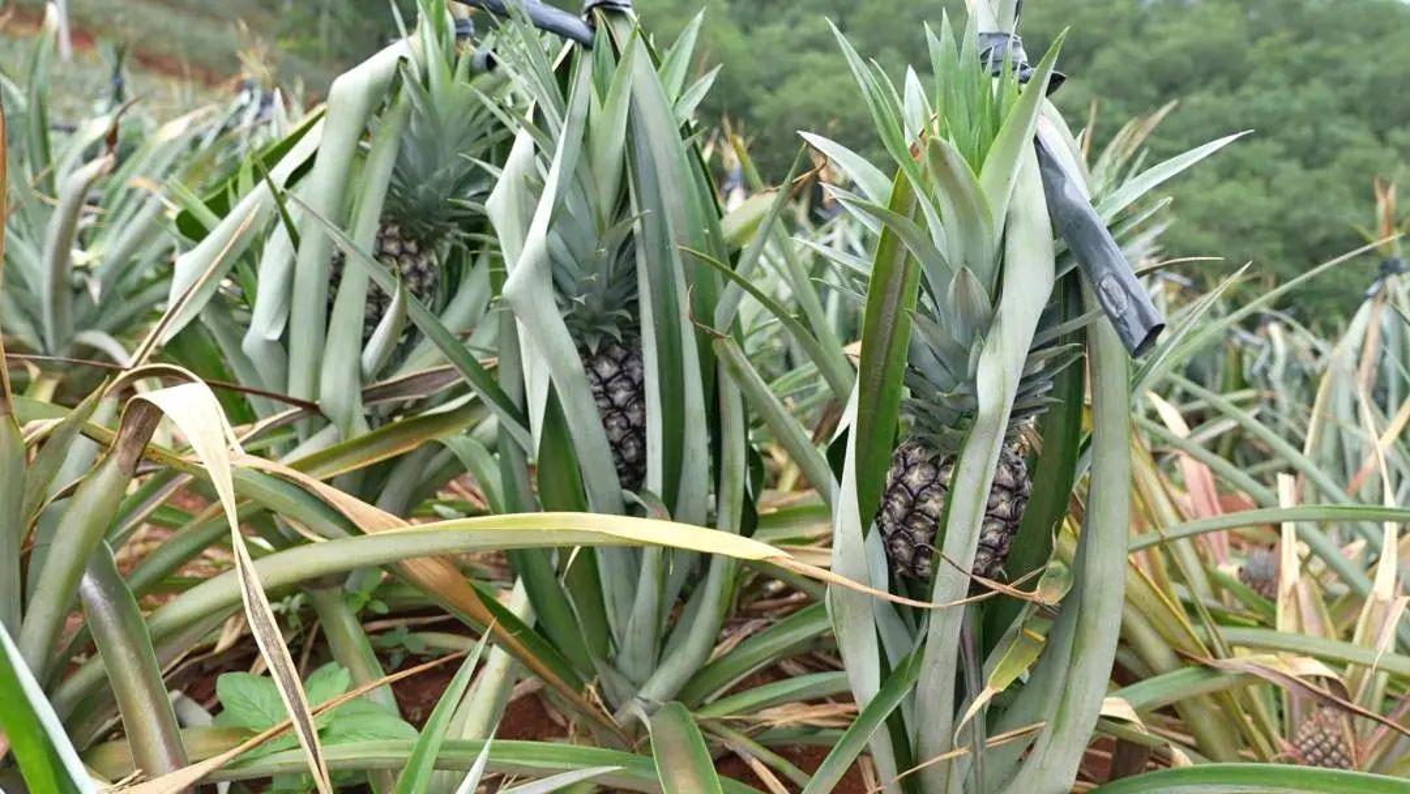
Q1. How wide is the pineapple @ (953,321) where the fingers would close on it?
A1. approximately 0.116 metres

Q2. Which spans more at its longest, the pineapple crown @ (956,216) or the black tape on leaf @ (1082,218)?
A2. the pineapple crown

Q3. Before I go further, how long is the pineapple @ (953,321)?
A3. approximately 0.416 metres

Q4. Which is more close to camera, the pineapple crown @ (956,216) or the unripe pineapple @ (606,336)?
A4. the pineapple crown

